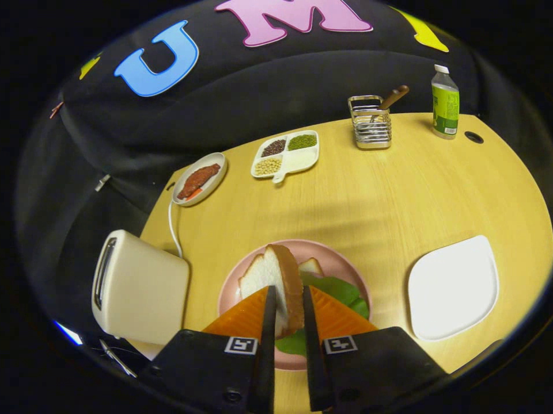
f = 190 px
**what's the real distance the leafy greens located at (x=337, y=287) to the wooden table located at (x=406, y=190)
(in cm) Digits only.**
20.6

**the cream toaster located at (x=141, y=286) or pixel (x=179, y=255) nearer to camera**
cream toaster located at (x=141, y=286)

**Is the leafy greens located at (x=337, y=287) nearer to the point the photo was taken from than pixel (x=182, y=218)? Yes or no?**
yes

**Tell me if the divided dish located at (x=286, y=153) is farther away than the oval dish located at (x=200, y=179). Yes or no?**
no

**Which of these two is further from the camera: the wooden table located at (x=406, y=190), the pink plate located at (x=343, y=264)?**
wooden table

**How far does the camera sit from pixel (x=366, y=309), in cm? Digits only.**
16.1

